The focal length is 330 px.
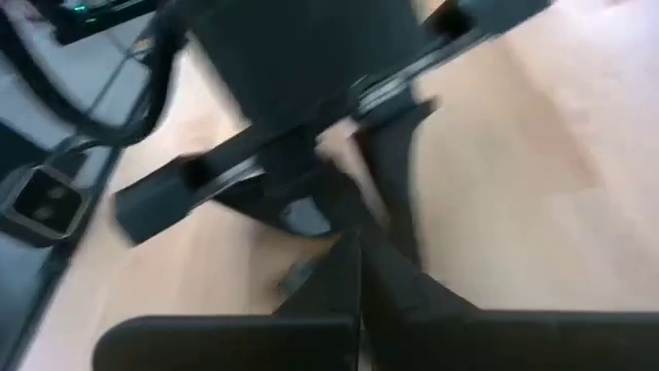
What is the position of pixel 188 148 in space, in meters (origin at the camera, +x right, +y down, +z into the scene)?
(-0.116, -0.033, 0.280)

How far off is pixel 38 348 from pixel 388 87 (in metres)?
0.254

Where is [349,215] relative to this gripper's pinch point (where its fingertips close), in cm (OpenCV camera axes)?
(-0.1, -0.7, 3.2)

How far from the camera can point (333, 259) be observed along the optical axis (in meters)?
0.082

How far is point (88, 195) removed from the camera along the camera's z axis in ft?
0.869

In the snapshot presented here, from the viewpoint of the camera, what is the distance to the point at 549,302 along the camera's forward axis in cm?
13.6

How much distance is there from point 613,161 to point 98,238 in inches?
12.87

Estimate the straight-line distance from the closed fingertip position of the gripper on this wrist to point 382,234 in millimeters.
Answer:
40

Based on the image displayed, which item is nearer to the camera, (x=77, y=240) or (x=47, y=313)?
(x=47, y=313)

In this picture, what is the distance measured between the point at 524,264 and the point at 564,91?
0.383ft

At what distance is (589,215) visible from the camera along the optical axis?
0.498 feet

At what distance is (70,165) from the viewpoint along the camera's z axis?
0.870 feet

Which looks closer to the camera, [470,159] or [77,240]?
[470,159]

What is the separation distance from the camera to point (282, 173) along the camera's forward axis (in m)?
0.126

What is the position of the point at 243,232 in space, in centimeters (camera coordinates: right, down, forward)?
(-5.2, 2.7, 20.8)

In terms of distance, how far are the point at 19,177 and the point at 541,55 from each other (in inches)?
14.23

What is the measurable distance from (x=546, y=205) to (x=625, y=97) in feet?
0.281

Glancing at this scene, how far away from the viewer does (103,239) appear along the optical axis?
0.245m

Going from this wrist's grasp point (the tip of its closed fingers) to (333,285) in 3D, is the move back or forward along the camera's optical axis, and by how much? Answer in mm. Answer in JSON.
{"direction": "back", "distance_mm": 41}

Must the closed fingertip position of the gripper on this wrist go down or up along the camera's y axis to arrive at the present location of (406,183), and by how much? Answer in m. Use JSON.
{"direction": "up", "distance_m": 0.021}

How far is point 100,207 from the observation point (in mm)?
269

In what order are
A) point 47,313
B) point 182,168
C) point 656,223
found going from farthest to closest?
point 47,313, point 656,223, point 182,168

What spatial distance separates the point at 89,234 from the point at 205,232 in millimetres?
109

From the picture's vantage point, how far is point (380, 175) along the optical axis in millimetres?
138

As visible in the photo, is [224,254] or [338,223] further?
[224,254]

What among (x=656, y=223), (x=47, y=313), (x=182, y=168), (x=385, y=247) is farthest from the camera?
(x=47, y=313)

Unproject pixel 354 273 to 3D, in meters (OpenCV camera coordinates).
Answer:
(0.006, 0.019, 0.074)
